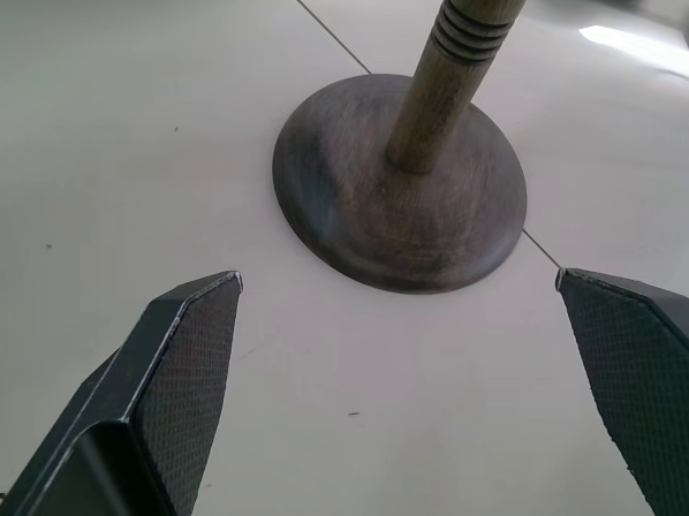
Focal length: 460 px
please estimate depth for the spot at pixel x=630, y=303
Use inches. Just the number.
3.1
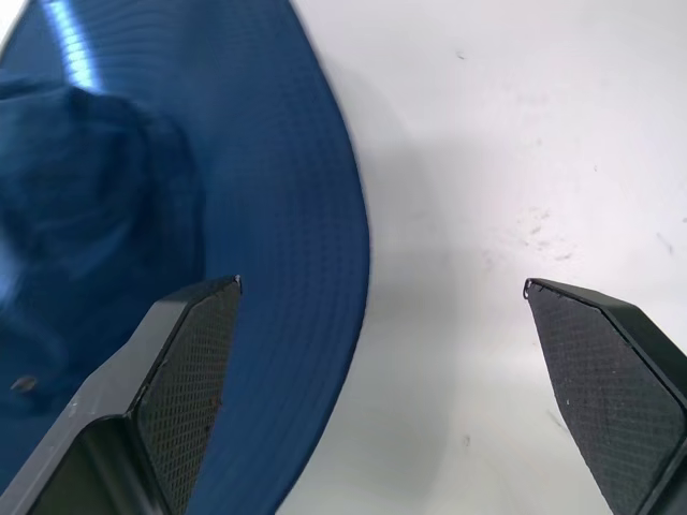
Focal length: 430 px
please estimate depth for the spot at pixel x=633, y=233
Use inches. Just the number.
5.6
